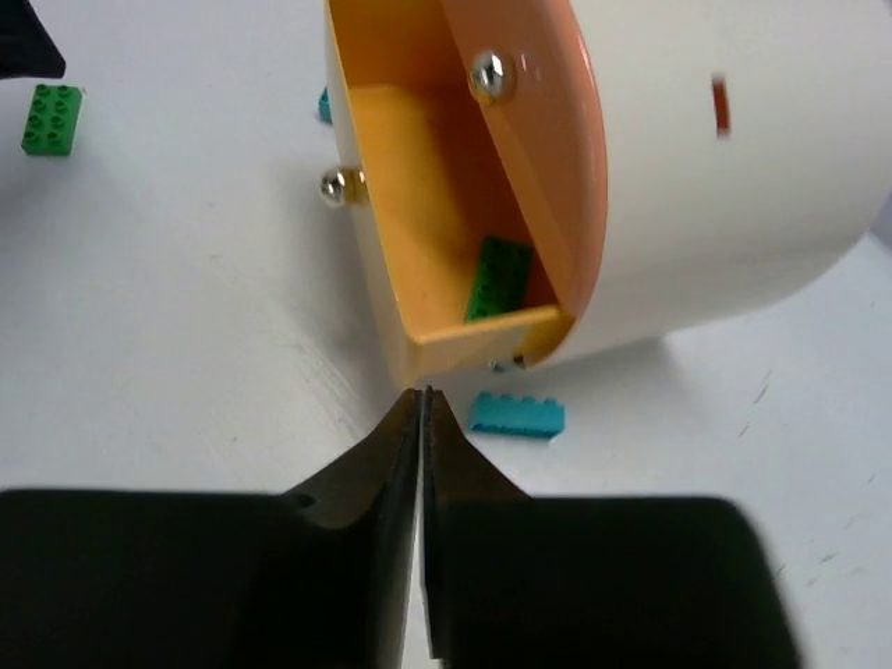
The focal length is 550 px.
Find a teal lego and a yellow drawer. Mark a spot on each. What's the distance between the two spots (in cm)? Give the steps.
Teal lego: pixel (517, 414), depth ≈ 37.8 cm
Yellow drawer: pixel (399, 209), depth ≈ 34.0 cm
Gap in the image plane ≈ 15.4 cm
Depth gap = 37.8 − 34.0 = 3.8 cm
Distance = √(gap in the image plane² + depth gap²) = √(15.4² + 3.8²) = 15.9 cm
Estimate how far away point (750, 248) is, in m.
0.248
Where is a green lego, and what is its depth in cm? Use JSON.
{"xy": [53, 119], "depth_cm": 43.4}
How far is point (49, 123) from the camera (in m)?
0.434
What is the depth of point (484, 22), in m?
0.259
